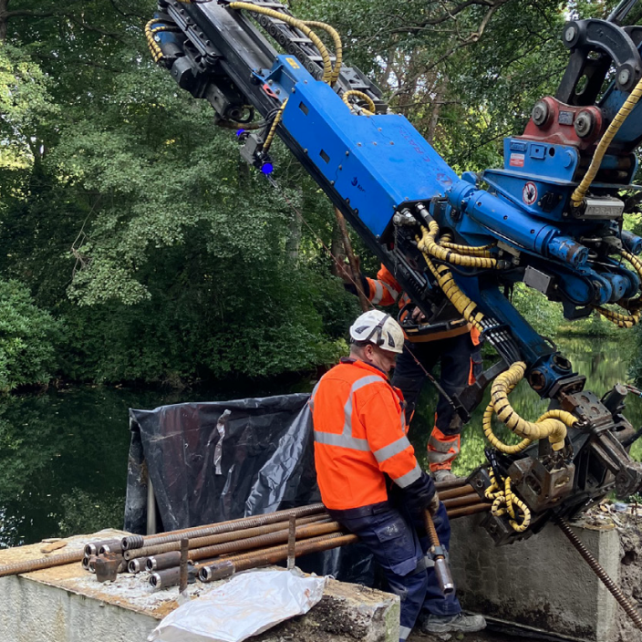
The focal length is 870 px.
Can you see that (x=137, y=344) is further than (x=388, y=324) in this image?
Yes

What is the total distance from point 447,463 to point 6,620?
2.71 meters

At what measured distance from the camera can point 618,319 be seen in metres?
4.19

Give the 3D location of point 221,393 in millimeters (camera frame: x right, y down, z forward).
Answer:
(-2017, 1456, 17678)

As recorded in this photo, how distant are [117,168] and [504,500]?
483 inches

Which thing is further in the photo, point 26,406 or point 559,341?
point 559,341

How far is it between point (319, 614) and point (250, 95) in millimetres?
3282

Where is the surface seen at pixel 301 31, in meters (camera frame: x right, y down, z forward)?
(-0.13, -1.87, 5.50)

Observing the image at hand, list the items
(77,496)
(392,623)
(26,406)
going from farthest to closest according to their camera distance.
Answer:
(26,406), (77,496), (392,623)

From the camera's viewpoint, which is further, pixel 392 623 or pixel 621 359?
pixel 621 359

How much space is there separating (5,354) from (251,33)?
11784 millimetres

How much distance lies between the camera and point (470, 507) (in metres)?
4.48

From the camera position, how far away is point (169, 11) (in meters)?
5.68

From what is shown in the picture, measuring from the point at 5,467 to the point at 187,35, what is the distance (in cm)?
654

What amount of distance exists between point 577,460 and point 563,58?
8.11m

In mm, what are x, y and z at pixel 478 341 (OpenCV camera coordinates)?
(877, 113, 4852)

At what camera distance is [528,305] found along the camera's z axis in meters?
22.9

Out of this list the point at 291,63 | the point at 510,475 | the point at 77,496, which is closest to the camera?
the point at 510,475

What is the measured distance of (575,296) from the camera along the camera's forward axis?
3.92 meters

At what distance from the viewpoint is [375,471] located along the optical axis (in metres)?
3.78

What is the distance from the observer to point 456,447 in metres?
5.39

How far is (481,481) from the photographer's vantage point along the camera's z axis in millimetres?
4469

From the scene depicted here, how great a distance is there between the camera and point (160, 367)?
18263mm
